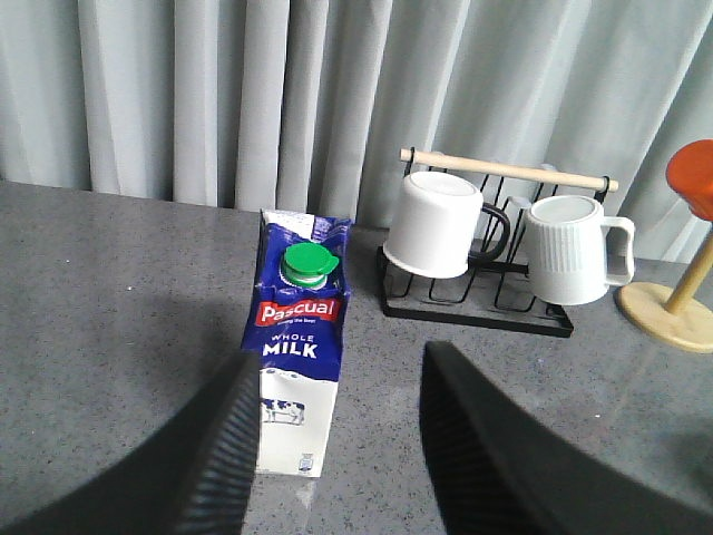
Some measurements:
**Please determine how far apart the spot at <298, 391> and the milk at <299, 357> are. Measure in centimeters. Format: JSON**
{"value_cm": 3.0}

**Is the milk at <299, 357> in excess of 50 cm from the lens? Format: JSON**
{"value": false}

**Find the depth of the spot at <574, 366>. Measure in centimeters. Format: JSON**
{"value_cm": 61.7}

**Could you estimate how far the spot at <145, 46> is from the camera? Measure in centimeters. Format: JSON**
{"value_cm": 66.8}

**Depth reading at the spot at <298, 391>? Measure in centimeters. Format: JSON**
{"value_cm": 38.9}

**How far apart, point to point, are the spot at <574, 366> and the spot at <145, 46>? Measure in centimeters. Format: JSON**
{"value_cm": 62.8}

